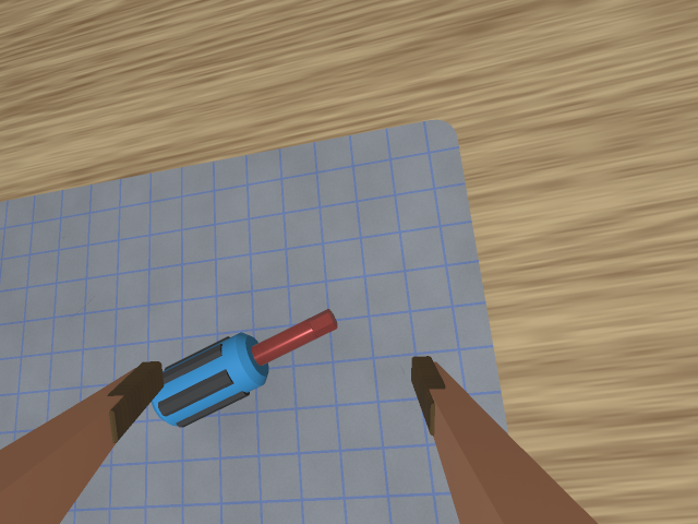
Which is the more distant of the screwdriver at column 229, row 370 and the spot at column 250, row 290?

I'd go with the spot at column 250, row 290.

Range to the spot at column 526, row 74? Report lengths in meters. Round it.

Approximately 0.21 meters.

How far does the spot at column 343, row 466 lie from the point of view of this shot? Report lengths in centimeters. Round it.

19 centimeters, roughly.

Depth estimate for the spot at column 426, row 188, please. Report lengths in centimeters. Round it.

That's 21 centimeters.

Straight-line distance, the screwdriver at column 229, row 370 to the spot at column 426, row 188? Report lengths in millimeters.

124 millimeters or so.

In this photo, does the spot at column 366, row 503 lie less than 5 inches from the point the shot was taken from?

No

